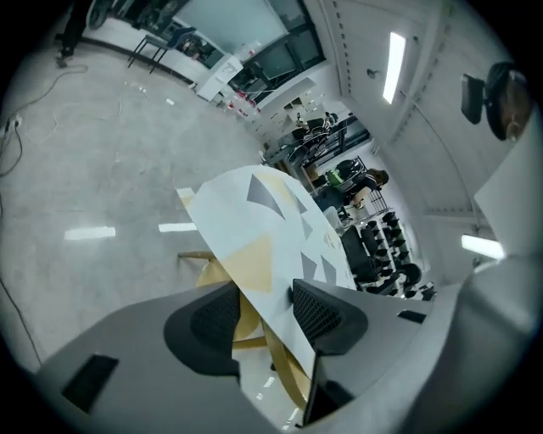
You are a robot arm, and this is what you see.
Query: From the camera's point of view, is the spot at (174, 174) more than 60 cm away? Reply YES or NO.
Result: YES.
Query: From the camera's point of view, is the spot at (219, 160) more than 310 cm away? Reply YES or NO.
Result: NO.
Query: From the camera's point of view, is the spot at (217, 118) more than 110 cm away? Reply YES or NO.
Result: YES.
Query: From the camera's point of view, is the spot at (203, 140) more than 70 cm away? Reply YES or NO.
Result: YES.
Query: From the camera's point of view, is the spot at (171, 195) more than 40 cm away? Reply YES or NO.
Result: YES.
Query: From the camera's point of view, is the spot at (207, 155) more than 60 cm away? Reply YES or NO.
Result: YES.
